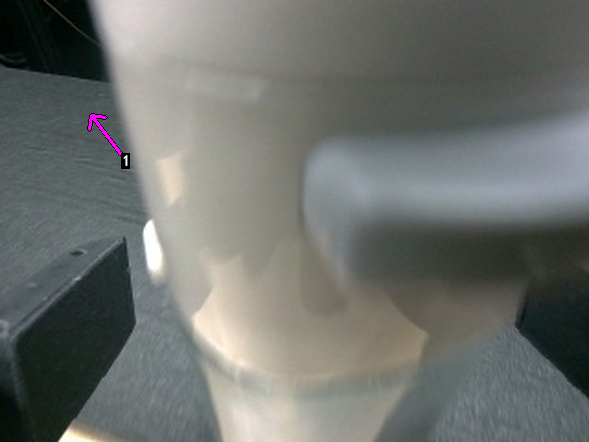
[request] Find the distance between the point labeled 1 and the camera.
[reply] 30.1 cm
